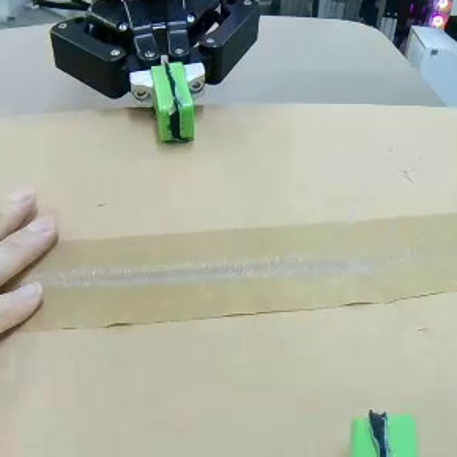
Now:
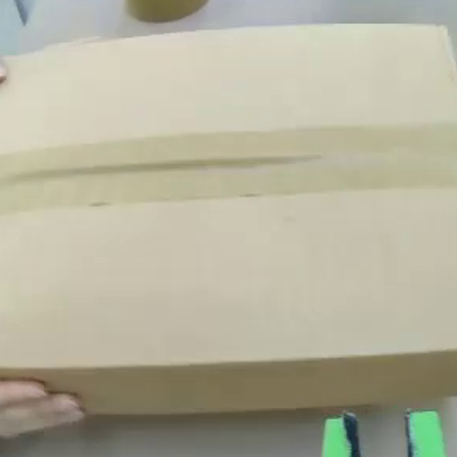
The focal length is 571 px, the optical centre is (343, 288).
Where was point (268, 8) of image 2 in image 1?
hidden
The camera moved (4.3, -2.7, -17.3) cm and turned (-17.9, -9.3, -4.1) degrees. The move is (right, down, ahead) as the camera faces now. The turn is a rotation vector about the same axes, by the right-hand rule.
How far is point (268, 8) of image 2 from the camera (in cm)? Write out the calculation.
In image 1: hidden, so can't triangulate
Estimated depth ≈ 64.2 cm
